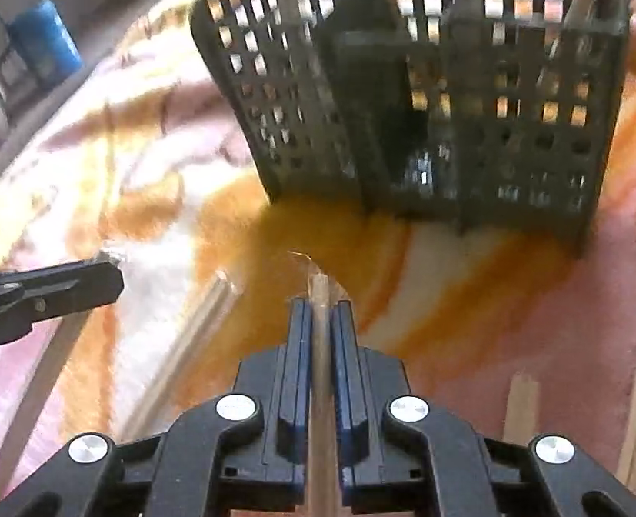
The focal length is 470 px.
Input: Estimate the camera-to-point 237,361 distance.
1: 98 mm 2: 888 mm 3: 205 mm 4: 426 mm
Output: 3
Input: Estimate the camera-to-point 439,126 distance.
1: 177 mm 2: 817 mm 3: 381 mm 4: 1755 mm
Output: 1
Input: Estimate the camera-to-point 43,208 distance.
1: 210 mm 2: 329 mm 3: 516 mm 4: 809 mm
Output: 2
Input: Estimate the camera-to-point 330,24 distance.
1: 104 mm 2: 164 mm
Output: 2
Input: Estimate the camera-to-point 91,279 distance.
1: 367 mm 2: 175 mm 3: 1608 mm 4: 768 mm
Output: 2
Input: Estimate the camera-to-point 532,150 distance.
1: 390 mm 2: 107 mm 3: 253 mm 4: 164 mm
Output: 4
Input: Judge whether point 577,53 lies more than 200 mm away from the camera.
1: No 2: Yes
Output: 1
